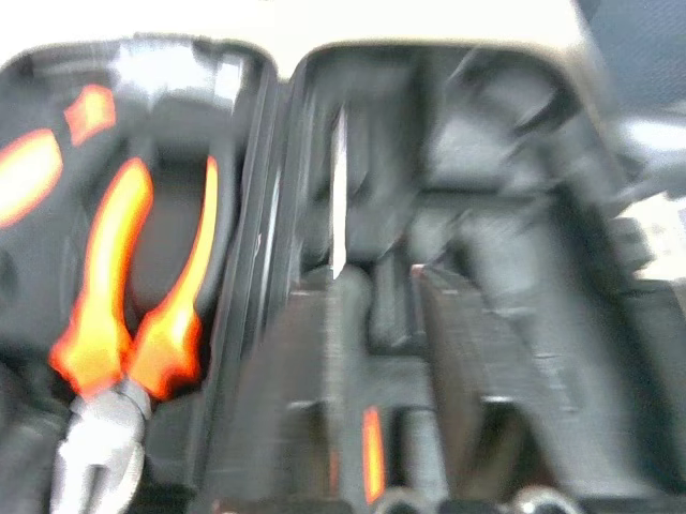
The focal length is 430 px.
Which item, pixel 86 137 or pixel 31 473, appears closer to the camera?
pixel 31 473

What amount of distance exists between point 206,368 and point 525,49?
21.6cm

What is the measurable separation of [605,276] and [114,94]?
0.225m

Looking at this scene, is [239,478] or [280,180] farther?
[280,180]

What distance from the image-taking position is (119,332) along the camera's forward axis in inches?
5.32

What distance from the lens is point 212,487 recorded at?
7.0 centimetres

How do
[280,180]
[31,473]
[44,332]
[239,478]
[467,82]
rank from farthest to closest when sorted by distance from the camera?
1. [467,82]
2. [280,180]
3. [44,332]
4. [31,473]
5. [239,478]

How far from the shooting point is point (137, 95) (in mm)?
197

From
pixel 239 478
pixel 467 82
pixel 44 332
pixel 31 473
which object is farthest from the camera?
pixel 467 82

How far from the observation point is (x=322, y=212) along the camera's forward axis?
0.166m

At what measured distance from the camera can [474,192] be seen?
0.183 m

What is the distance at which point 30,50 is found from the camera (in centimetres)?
20.2

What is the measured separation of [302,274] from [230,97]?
4.01 inches

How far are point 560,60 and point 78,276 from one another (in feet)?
0.780

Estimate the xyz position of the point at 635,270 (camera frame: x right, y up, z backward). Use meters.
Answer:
(0.105, -0.005, -0.151)

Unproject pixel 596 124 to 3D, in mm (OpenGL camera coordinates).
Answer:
(116, 61, -191)

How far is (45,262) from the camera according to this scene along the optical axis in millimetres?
145

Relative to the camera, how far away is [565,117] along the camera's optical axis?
7.89 inches

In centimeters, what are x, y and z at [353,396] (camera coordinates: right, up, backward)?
(0.3, -4.2, -12.7)

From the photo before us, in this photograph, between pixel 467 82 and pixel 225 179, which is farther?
pixel 467 82

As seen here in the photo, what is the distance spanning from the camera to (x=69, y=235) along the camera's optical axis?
0.151 metres

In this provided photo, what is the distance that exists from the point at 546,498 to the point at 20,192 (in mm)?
186

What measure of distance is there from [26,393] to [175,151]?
0.107m
